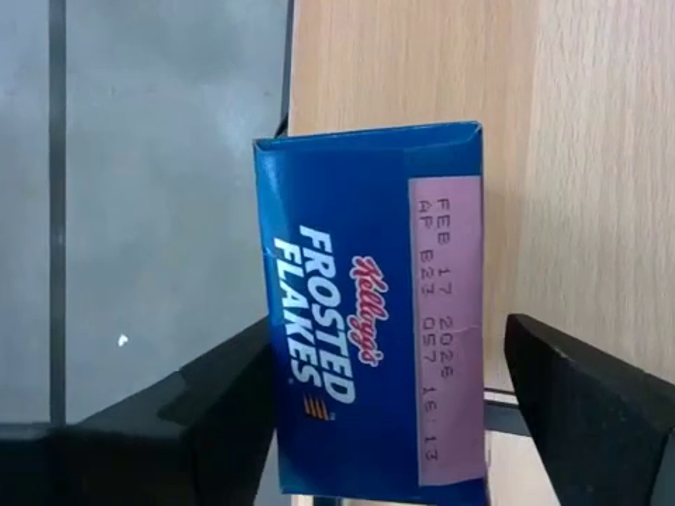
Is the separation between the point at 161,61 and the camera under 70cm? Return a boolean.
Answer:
false
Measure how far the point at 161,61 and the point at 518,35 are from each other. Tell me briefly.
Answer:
distance from the point at 161,61 to the point at 518,35 is roughly 1496mm
